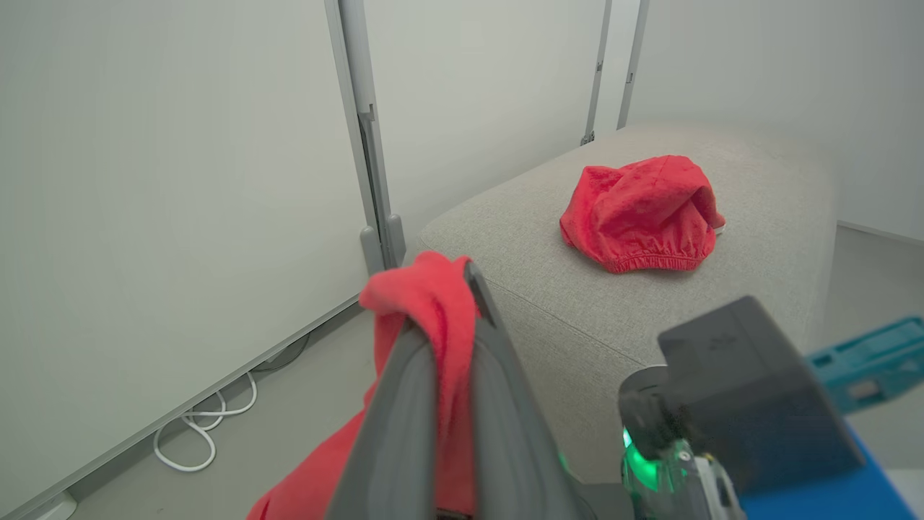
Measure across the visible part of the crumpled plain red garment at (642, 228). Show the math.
Actual span: about 12.9 cm
Edges: (640, 161), (644, 269)
Apparent span = sqrt((644 - 640)^2 + (269 - 161)^2) = 108 px
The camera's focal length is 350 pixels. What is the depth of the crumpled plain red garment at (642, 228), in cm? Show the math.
Distance from the camera = focal length * actual span / apparent span = 350 * 12.9 / 108 = 41.8 cm
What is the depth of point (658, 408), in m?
0.086
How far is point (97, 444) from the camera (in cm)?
53.6
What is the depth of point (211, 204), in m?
0.559
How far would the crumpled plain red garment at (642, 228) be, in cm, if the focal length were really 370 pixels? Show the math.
Distance from the camera = focal length * actual span / apparent span = 370 * 12.9 / 108 = 44.2 cm
